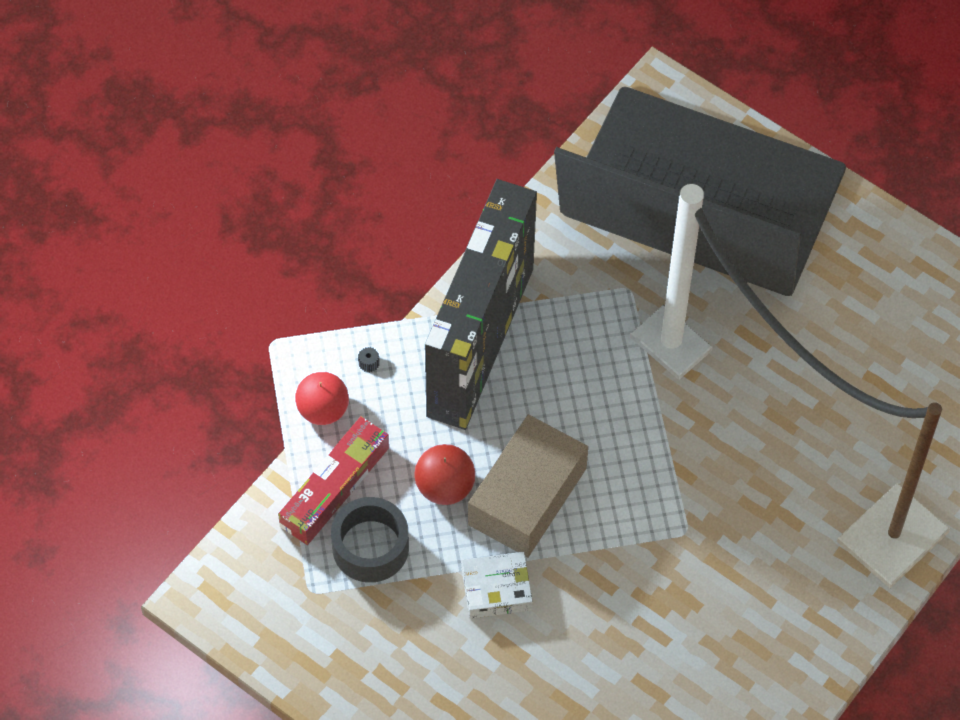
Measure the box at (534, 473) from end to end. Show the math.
Actual size ≈ 16.6 cm
Edges: (493, 537), (562, 432)
Size in the image = √((562 − 493)² + (537 − 432)²) = 126 px
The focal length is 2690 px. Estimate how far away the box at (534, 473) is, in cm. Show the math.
Depth = focal length × actual size ÷ size in the image = 2690 × 16.6 ÷ 126 = 354.4 cm
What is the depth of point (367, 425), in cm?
356.6
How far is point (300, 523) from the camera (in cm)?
349.6
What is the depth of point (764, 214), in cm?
376.6
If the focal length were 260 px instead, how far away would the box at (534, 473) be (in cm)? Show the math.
Depth = focal length × actual size ÷ size in the image = 260 × 16.6 ÷ 126 = 34.3 cm
